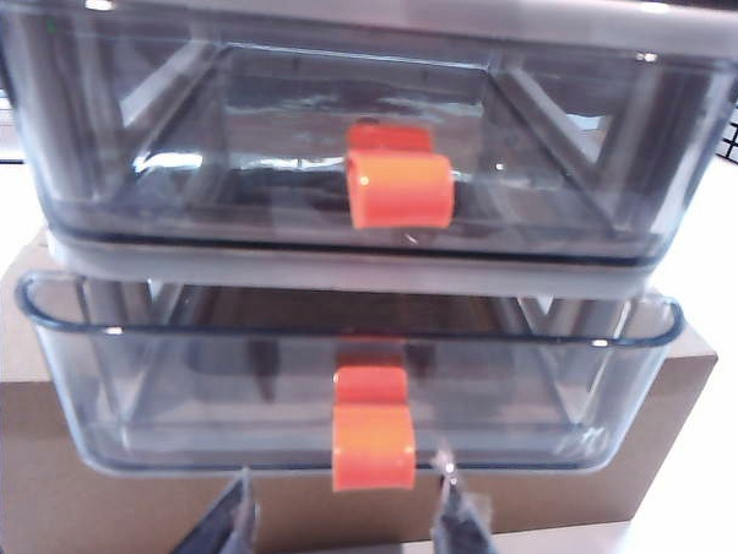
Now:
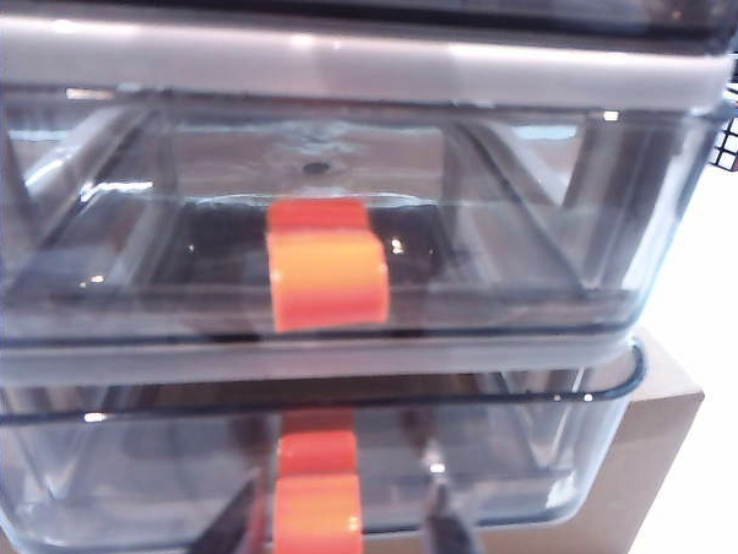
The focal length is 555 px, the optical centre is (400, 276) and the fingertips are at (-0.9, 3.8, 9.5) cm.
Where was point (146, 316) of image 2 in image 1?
[227, 221]
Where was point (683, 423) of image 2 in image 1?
[696, 384]
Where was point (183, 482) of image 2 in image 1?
[243, 402]
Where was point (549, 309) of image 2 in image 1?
[585, 243]
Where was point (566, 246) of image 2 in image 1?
[599, 197]
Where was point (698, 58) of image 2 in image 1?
[730, 12]
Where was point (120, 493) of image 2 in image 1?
[184, 408]
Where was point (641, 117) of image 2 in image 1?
[679, 59]
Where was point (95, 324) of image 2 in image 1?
[177, 226]
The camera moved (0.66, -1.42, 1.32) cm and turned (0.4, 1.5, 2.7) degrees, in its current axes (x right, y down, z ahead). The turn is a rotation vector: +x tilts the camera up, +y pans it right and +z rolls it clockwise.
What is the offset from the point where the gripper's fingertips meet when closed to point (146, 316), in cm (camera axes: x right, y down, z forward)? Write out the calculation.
Match in image 1: (227, 221)
Lens distortion: small
Corrected for the turn = (227, 221) rotated by (-0.4, -1.5, -2.7) degrees = (209, 233)
Disparity in y = 233 - 316 = -83 px
Pixels from centre = 233 - 276 = -43 px
Depth = (focal length * move down - pixels from centre * move ahead) / disparity = (555 * (-1.42) - (-43) * 1.32) / (-83) = (-788.1 - (-56.76)) / (-83) = -731.34 / (-83) = 8.8 cm
Right of the camera = (x - centre x) * depth / focal length = (146 - 400) * 8.8 / 555 = -4.0 cm
Down from the camera = (y - centre y) * depth / focal length = (316 - 276) * 8.8 / 555 = 0.6 cm
From the fingertips = (right, down, depth) - fingertips = (-4.0, 0.6, 8.8) - (-0.9, 3.8, 9.5) = (-3.1, -3.2, -0.7) cm
Would the fingertips close on that exact spot? no
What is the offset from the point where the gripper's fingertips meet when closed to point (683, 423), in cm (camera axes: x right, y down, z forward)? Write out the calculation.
Match in image 1: (696, 384)
Lens distortion: small
Corrected for the turn = (696, 384) rotated by (-0.4, -1.5, -2.7) degrees = (683, 373)
Disparity in y = 373 - 423 = -50 px
Pixels from centre = 373 - 276 = 97 px
Depth = (focal length * move down - pixels from centre * move ahead) / disparity = (555 * (-1.42) - 97 * 1.32) / (-50) = (-788.1 - 128.04) / (-50) = -916.14 / (-50) = 18.3 cm
Right of the camera = (x - centre x) * depth / focal length = (683 - 400) * 18.3 / 555 = 9.3 cm
Down from the camera = (y - centre y) * depth / focal length = (423 - 276) * 18.3 / 555 = 4.8 cm
From the fingertips = (right, down, depth) - fingertips = (9.3, 4.8, 18.3) - (-0.9, 3.8, 9.5) = (10.2, 1.0, 8.8) cm
Would the fingertips close on that exact spot? no
